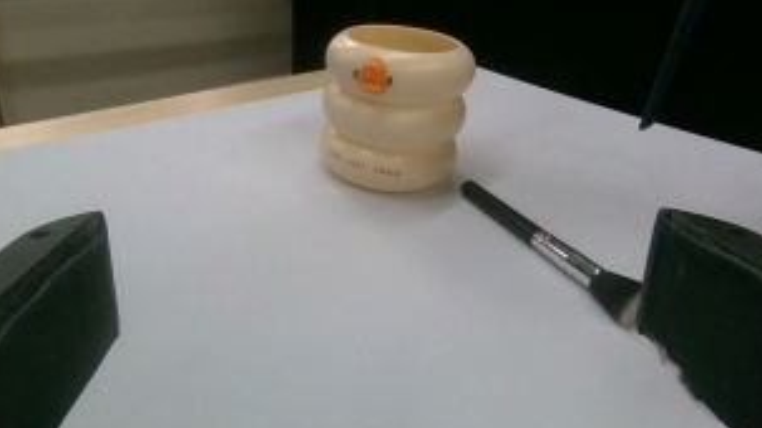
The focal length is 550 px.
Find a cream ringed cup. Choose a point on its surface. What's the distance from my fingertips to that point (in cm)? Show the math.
Where the fingertips would meet: at (369, 231), depth ~ 11.4 cm
Cream ringed cup: at (398, 104), depth ~ 34.9 cm
Forward = object depth - fingertip depth = 34.9 - 11.4 = 23.5 cm
Right of the fingertips ~ 3.9 cm
Down from the fingertips ~ -6.5 cm
Distance = sqrt(forward**2 + right**2 + down**2) = sqrt(23.5**2 + 3.9**2 + (-6.5)**2) = 24.7 cm
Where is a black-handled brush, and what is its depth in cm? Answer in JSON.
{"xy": [529, 235], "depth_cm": 33.5}
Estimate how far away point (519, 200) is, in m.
0.391
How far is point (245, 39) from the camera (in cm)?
180.4
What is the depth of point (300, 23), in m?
1.486
